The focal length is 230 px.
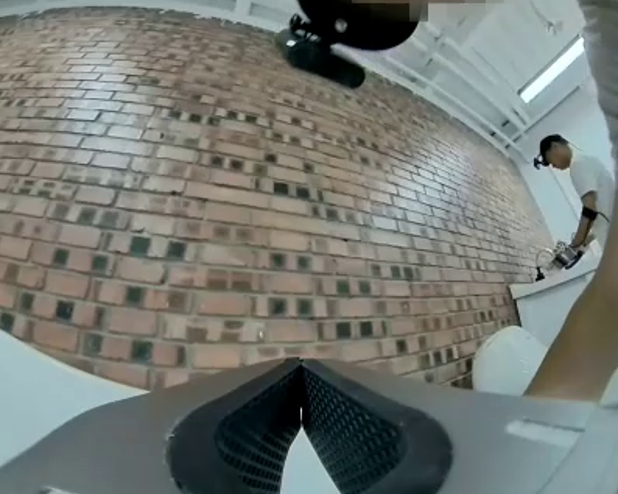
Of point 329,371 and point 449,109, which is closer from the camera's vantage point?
point 329,371

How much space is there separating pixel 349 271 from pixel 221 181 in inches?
17.84

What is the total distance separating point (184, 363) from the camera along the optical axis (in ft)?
1.412

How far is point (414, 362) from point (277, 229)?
57.9cm

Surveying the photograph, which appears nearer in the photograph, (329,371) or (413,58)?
(329,371)

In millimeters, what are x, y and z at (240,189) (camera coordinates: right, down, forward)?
(-195, -165, 639)

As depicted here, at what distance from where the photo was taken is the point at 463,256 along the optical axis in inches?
38.32

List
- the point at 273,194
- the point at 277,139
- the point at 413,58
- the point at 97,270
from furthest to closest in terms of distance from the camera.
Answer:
the point at 413,58
the point at 277,139
the point at 273,194
the point at 97,270

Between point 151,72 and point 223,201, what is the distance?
2.254 ft

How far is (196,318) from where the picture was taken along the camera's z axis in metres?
0.476

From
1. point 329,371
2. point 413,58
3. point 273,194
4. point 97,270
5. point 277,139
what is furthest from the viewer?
point 413,58

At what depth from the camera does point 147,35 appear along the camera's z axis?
745 mm

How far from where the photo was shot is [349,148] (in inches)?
36.18

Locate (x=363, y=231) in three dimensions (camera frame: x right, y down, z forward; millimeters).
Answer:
(181, -51, 770)

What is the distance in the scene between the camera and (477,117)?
191.5 centimetres

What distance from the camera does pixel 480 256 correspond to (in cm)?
104.4

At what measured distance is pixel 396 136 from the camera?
1.136m

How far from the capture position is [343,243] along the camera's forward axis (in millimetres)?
716

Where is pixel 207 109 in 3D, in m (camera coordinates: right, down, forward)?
(-0.352, -0.485, 0.705)

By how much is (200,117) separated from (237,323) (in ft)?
2.194

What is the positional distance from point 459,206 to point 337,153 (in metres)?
0.757

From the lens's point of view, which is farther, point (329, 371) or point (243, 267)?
point (243, 267)

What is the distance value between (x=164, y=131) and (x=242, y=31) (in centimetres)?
100.5
